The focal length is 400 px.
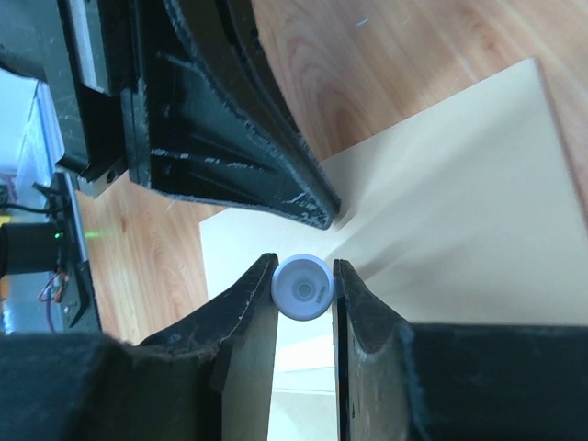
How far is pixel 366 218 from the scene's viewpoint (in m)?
0.172

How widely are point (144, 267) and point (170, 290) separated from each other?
51 millimetres

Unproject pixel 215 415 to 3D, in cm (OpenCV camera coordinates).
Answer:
(-1.3, 3.2, 6.5)

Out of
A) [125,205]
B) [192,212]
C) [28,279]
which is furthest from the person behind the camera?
[28,279]

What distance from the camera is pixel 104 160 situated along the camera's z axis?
0.157m

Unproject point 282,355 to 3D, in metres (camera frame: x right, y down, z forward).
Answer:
(-0.006, 0.073, 0.214)

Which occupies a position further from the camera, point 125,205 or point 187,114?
point 125,205

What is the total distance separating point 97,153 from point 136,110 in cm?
2.7

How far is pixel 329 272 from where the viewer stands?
0.119m

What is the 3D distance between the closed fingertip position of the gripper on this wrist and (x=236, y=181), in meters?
0.052

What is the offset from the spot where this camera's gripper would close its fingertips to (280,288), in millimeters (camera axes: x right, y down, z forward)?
(-9, 3, -32)

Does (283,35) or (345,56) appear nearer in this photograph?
(345,56)

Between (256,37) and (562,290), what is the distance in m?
0.139

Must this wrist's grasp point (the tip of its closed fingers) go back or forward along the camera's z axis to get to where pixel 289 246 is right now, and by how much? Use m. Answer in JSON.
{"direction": "forward", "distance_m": 0.060}

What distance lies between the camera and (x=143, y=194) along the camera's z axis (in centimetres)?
35.4

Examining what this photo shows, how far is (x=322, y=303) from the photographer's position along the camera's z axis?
4.57 inches

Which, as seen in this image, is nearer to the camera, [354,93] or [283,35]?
[354,93]

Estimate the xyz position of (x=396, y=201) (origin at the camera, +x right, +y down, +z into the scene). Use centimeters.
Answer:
(4.3, -0.8, 16.1)

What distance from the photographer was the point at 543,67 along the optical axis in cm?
12.0

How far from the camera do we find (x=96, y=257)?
1.485ft

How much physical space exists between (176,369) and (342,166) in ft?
0.479

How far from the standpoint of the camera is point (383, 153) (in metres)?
0.165

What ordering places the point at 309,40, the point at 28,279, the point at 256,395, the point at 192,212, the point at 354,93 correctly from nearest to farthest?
1. the point at 256,395
2. the point at 354,93
3. the point at 309,40
4. the point at 192,212
5. the point at 28,279

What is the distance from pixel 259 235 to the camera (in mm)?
230

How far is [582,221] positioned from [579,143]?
0.078 ft

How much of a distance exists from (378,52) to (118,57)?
103 millimetres

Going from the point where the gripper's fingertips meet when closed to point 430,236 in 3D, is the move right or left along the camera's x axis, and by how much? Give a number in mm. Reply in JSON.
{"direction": "right", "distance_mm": 48}
